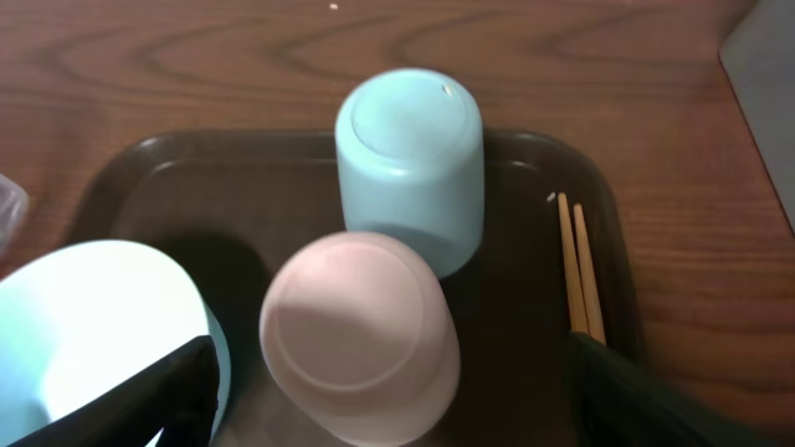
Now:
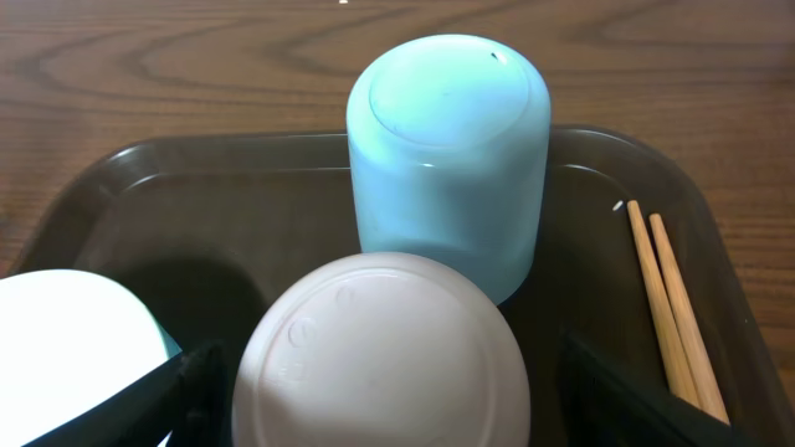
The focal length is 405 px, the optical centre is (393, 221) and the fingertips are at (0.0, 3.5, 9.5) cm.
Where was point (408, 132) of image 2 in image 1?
[379, 147]
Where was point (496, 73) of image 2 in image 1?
[443, 104]
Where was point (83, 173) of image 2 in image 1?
[112, 159]
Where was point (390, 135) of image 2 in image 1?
[366, 149]
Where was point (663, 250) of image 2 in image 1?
[580, 232]
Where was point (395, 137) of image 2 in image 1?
[370, 151]
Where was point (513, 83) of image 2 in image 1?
[455, 112]
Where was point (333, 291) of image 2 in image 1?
[325, 258]
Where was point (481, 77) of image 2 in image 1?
[432, 107]
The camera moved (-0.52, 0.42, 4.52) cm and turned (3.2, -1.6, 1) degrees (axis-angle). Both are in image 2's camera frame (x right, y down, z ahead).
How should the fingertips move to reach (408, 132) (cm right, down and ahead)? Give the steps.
In image 1: (379, 147)
Lens distortion: small
Corrected for the turn = (379, 147) rotated by (-3.2, 1.6, -1) degrees = (389, 170)
Shift in y = 170 - 132 = 38 px
Pixels from centre = 170 - 221 = -51 px
Depth = (focal length · move down - pixels from centre · move ahead) / shift = (405 · 0.42 - (-51) · 4.52) / 38 = (170.1 - (-230.52)) / 38 = 400.62 / 38 = 10.5 cm
Right of the camera = (x - centre x) · depth / focal length = (408 - 393) · 10.5 / 405 = 0.4 cm
Down from the camera = (y - centre y) · depth / focal length = (132 - 221) · 10.5 / 405 = -2.3 cm
Offset = (right, down, depth) - fingertips = (0.4, -2.3, 10.5) - (0.0, 3.5, 9.5) = (0.4, -5.8, 1.0) cm
Between the fingers? no
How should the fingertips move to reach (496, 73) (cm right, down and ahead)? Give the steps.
In image 1: (443, 104)
Lens distortion: small
Corrected for the turn = (443, 104) rotated by (-3.2, 1.6, -1) degrees = (452, 127)
Shift in y = 127 - 73 = 54 px
Pixels from centre = 127 - 221 = -94 px
Depth = (focal length · move down - pixels from centre · move ahead) / shift = (405 · 0.42 - (-94) · 4.52) / 54 = (170.1 - (-424.88)) / 54 = 594.98 / 54 = 11.0 cm
Right of the camera = (x - centre x) · depth / focal length = (496 - 393) · 11.0 / 405 = 2.8 cm
Down from the camera = (y - centre y) · depth / focal length = (73 - 221) · 11.0 / 405 = -4.0 cm
Offset = (right, down, depth) - fingertips = (2.8, -4.0, 11.0) - (0.0, 3.5, 9.5) = (2.8, -7.5, 1.5) cm
Between the fingers? no
